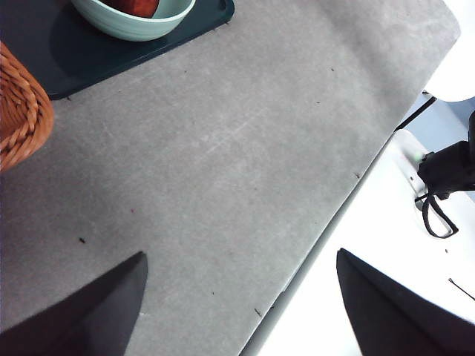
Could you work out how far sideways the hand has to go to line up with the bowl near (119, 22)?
left: 11 centimeters
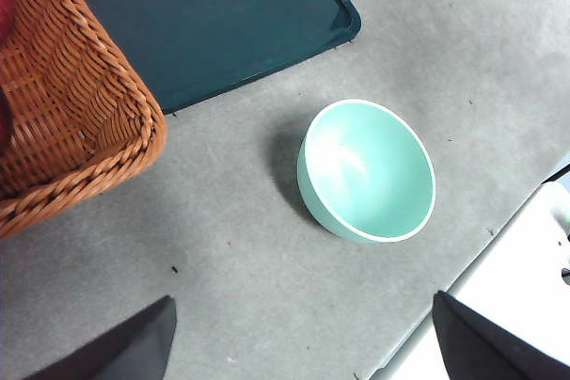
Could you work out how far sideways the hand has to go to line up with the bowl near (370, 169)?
right: 6 centimeters
